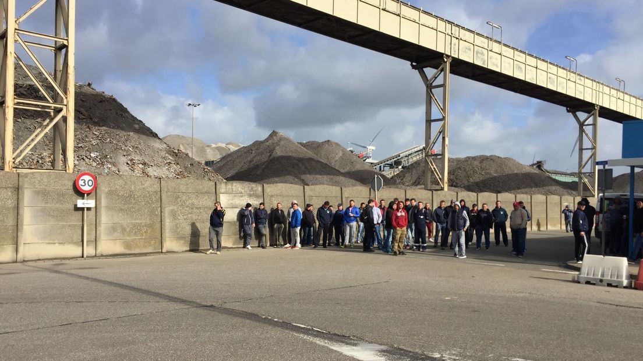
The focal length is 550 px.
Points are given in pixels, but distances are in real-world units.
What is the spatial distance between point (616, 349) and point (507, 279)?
5.94m

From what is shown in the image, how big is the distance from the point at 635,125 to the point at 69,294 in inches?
624

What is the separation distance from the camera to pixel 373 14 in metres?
29.2

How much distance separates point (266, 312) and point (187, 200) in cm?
1138

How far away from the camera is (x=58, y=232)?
15.1 metres

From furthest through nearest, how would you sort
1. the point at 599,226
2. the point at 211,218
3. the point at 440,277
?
the point at 599,226 > the point at 211,218 > the point at 440,277

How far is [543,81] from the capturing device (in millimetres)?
40844

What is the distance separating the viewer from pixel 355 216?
2066cm

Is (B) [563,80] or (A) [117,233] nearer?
(A) [117,233]

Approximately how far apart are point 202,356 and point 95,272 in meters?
7.68

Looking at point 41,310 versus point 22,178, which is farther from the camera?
point 22,178

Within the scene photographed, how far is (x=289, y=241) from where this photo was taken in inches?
839

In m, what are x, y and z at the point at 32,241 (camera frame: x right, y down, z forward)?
(-7.64, 1.61, 14.60)

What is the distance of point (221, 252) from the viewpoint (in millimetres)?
18016

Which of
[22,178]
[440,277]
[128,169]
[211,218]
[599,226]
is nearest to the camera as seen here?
[440,277]

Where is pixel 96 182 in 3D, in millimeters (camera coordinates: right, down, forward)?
(-6447, 58, 15836)

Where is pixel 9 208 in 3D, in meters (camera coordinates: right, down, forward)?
(-8.06, 0.71, 14.28)

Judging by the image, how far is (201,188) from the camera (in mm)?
18906

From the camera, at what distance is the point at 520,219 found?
17578mm

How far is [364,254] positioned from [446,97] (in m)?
19.2

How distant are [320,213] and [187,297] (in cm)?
1217

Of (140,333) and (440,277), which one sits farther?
(440,277)

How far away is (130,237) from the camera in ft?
54.6
